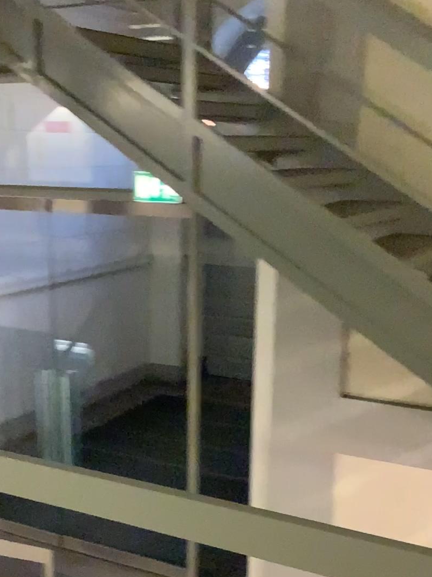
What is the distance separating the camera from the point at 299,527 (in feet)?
4.59

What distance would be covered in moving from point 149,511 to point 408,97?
12.5 ft

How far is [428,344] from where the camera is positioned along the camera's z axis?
3410 mm

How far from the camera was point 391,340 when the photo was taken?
11.3ft

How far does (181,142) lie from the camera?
148 inches

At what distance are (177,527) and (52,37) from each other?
301cm

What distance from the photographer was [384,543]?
1.35m

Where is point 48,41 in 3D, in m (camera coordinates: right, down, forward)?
(-0.76, -1.11, 3.97)

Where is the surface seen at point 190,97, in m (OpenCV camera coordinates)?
(-0.11, -0.80, 3.71)

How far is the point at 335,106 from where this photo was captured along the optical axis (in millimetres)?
5037

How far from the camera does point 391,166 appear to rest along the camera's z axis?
4.98m

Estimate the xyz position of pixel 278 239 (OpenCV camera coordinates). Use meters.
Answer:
(0.26, -0.20, 3.63)

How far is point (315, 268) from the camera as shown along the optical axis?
3609mm

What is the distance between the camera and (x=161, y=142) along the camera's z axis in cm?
383
